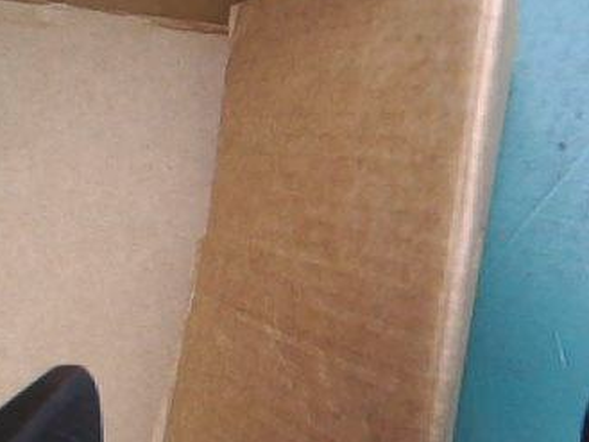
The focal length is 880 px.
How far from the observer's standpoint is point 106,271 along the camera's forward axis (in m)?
0.267

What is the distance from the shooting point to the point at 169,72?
0.866 feet

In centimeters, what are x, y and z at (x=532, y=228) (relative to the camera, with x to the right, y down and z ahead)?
(6.5, 0.2, 24.1)

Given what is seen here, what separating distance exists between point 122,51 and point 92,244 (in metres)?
0.059

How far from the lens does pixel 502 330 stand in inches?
9.54

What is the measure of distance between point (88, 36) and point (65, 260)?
0.223ft

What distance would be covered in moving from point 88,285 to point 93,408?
0.152m

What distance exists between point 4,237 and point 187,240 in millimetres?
58

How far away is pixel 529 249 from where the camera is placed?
241mm

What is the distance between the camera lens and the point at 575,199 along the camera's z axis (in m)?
0.238

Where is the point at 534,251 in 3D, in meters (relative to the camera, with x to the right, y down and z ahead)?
(0.066, 0.008, 0.240)

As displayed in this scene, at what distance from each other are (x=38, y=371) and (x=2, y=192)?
2.18 inches

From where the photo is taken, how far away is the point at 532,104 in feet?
0.791

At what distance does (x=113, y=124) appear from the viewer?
26.8cm

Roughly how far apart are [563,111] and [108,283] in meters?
0.140

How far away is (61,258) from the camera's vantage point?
0.886 feet

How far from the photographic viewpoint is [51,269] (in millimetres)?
271

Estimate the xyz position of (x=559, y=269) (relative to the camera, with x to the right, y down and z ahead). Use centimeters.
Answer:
(7.2, 1.3, 23.9)
